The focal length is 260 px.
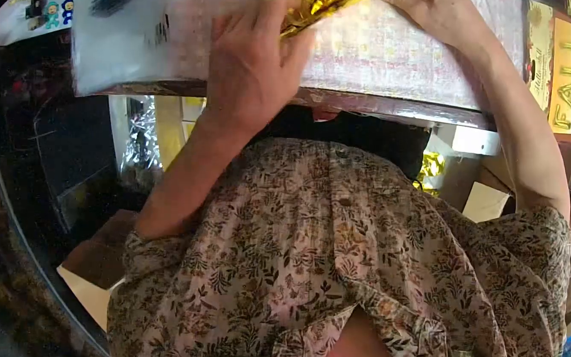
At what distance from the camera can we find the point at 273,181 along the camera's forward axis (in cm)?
30.9

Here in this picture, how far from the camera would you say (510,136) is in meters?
0.210

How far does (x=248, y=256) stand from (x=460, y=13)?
0.988 ft

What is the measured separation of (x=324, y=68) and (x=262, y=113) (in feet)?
0.334

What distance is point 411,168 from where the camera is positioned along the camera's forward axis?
0.517m

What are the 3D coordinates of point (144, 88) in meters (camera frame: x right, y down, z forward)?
(-0.205, -0.118, 0.320)

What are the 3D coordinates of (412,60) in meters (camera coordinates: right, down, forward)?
(0.141, -0.132, 0.251)

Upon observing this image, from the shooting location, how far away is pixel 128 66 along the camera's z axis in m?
0.304

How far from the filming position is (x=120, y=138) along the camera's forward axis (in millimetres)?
1093

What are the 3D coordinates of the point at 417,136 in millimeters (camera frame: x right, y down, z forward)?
(271, -84, 492)

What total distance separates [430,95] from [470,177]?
81.6 centimetres

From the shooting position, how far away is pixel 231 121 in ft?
0.744

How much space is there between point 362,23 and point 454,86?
133 mm

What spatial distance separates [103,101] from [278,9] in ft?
3.924

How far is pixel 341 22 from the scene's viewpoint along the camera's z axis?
254 millimetres

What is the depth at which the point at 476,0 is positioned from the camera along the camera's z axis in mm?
197

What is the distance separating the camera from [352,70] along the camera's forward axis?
27.2cm
